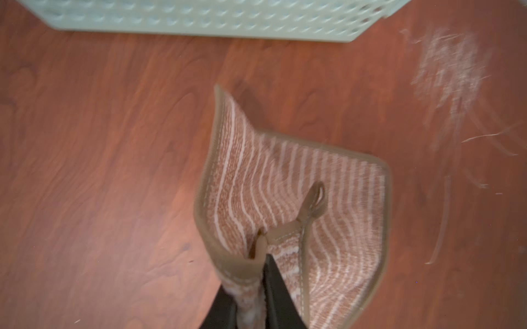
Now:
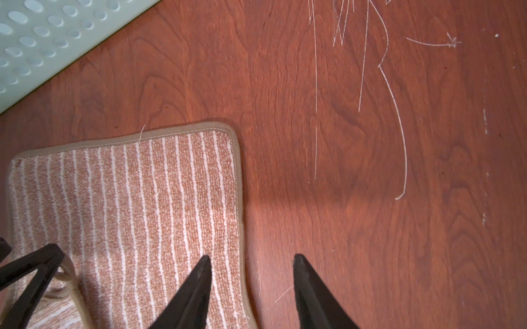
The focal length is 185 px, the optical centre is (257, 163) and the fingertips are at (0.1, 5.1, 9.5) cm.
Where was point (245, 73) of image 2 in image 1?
[378, 133]
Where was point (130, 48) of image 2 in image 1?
[309, 60]
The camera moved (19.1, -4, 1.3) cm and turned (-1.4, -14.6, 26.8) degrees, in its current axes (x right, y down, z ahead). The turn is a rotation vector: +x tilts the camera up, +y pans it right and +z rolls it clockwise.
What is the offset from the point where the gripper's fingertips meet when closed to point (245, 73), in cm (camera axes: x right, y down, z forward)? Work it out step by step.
In image 1: (378, 133)
Lens distortion: small
Corrected for the turn = (378, 133) rotated by (1.4, 14.6, -26.8) degrees = (423, 45)
Shift in x = 423 − 245 = 178 px
Pixels from centre = 423 − 257 = 166 px
Depth = (focal length × move right − pixels from centre × move ahead) / shift = (185 × 19.1 − 166 × 1.3) / 178 = (3533.5 − 215.8) / 178 = 3317.7 / 178 = 18.6 cm
Right of the camera ≈ -1.2 cm
Down from the camera ≈ -8.4 cm
From the fingertips = (right, down, depth) − fingertips = (-1.2, -8.4, 18.6) − (0.1, 5.1, 9.5) = (-1.3, -13.5, 9.1) cm
Between the fingers? no
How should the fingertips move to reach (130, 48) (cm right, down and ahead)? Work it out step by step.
In image 1: (309, 60)
Lens distortion: small
Corrected for the turn = (309, 60) rotated by (1.4, 14.6, -26.8) degrees = (303, 21)
Shift in x = 303 − 130 = 173 px
Pixels from centre = 303 − 257 = 46 px
Depth = (focal length × move right − pixels from centre × move ahead) / shift = (185 × 19.1 − 46 × 1.3) / 173 = (3533.5 − 59.8) / 173 = 3473.7 / 173 = 20.1 cm
Right of the camera ≈ -13.8 cm
Down from the camera ≈ -11.7 cm
From the fingertips = (right, down, depth) − fingertips = (-13.8, -11.7, 20.1) − (0.1, 5.1, 9.5) = (-13.9, -16.8, 10.6) cm
Between the fingers? no
